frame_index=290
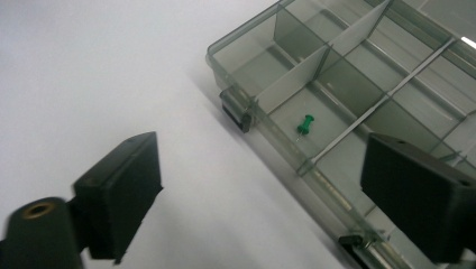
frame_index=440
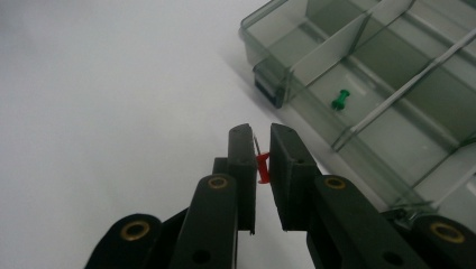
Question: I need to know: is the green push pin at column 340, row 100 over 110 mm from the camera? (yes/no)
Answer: Yes.

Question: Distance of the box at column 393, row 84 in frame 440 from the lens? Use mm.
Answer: About 169 mm.

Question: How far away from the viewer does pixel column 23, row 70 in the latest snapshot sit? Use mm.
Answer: About 222 mm.

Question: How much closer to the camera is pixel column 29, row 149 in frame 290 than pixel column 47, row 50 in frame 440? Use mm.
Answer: 43 mm.

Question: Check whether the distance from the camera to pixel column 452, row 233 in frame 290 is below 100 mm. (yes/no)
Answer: Yes.

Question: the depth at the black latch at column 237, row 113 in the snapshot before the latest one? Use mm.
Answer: About 160 mm.

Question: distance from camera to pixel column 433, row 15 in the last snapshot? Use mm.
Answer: About 188 mm.

